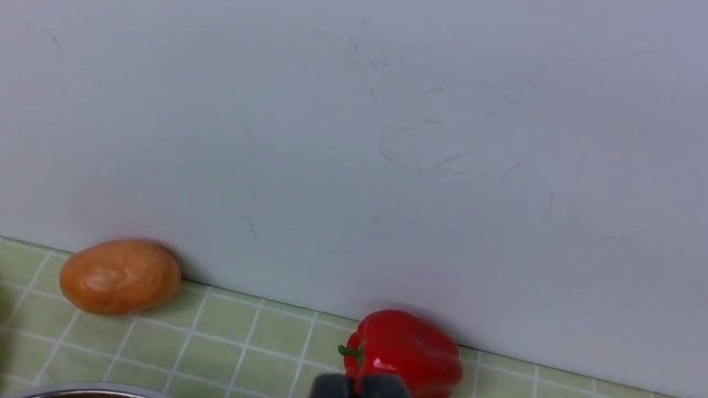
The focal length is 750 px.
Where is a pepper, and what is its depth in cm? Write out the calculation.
Position in the image: (401, 347)
Opposite edges: (347, 343), (462, 373)
Size in pixels = sqrt((462 - 347)^2 + (373 - 343)^2) = 119 px
True size: about 9.1 cm
Distance from the camera = focal length * true size / size in pixels = 750 * 9.1 / 119 = 57.4 cm
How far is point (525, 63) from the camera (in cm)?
40.7
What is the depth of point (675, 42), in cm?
37.7
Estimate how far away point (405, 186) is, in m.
0.507
